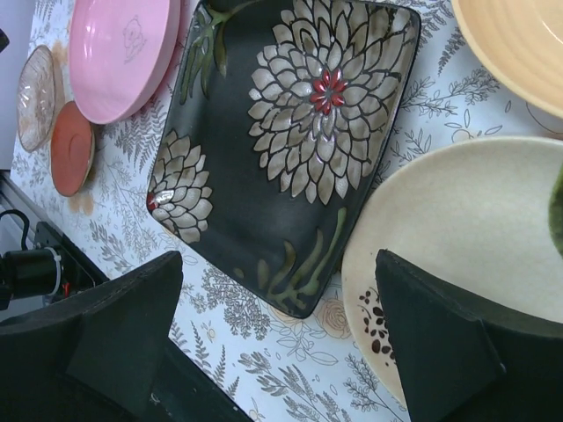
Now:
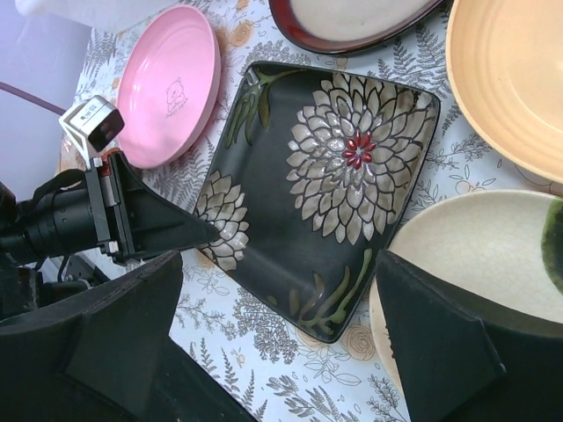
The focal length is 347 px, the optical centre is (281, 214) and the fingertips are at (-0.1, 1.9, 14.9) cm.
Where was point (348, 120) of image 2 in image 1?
[315, 57]
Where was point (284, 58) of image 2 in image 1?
out of view
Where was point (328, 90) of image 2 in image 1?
[290, 22]
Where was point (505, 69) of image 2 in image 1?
out of view
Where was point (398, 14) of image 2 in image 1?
out of view
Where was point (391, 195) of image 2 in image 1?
[366, 142]
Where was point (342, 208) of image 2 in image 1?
[312, 163]
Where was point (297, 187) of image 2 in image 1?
[261, 143]
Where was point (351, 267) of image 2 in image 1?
[324, 231]
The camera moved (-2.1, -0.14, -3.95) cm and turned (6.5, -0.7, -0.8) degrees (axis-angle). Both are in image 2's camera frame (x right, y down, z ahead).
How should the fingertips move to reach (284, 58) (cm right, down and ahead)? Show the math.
Match in image 1: out of view, so can't triangulate
Depth ≈ 33.5 cm
Right of the camera = (x - centre x) × depth / focal length = (284 - 281) × 33.5 / 347 = 0.3 cm
Down from the camera = (y - centre y) × depth / focal length = (58 - 214) × 33.5 / 347 = -15.1 cm
From the fingertips = (right, down, depth) - fingertips = (0.3, -15.1, 33.5) - (-0.1, 1.9, 14.9) = (0.4, -17.0, 18.6) cm
Is that point where the fingertips would close? no
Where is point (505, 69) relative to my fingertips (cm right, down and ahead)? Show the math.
Match in image 1: out of view, so can't triangulate
Depth ≈ 21.4 cm
Right of the camera ≈ 14.0 cm
Down from the camera ≈ -9.1 cm
From the fingertips = (right, down, depth) - fingertips = (14.0, -9.1, 21.4) - (-0.1, 1.9, 14.9) = (14.1, -11.0, 6.5) cm
Is that point where the fingertips would close? no
